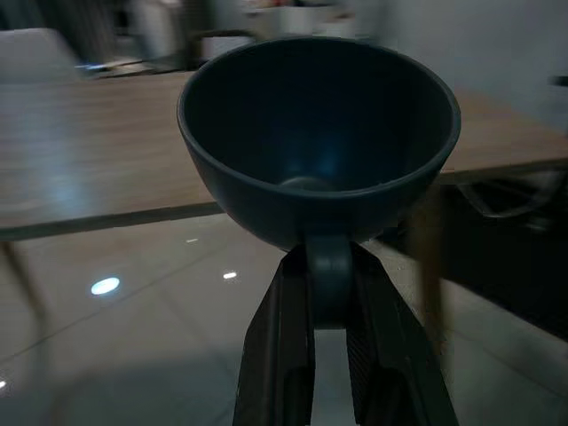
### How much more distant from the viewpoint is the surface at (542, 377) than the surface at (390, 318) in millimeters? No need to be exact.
797 millimeters

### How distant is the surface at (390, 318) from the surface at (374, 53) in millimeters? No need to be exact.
105 millimeters

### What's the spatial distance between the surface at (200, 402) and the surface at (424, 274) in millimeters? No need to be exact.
620 millimeters

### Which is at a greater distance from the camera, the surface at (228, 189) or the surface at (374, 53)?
the surface at (374, 53)

